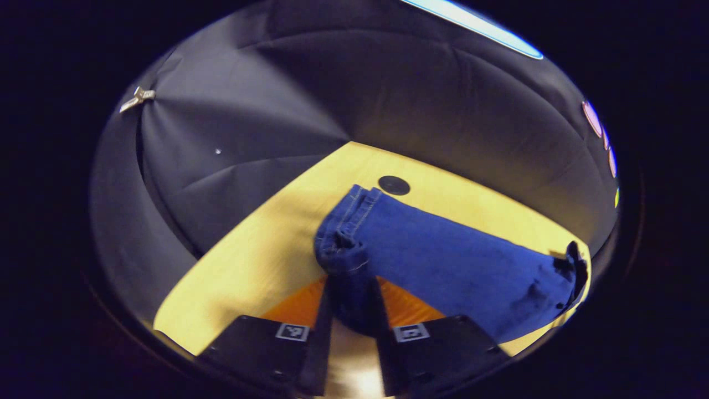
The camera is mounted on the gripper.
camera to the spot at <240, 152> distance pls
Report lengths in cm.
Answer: roughly 34 cm
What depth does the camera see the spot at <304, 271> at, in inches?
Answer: roughly 6 in
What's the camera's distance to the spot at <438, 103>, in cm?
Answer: roughly 23 cm
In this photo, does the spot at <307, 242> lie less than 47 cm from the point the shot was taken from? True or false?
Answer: true
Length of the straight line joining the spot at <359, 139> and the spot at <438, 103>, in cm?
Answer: roughly 21 cm
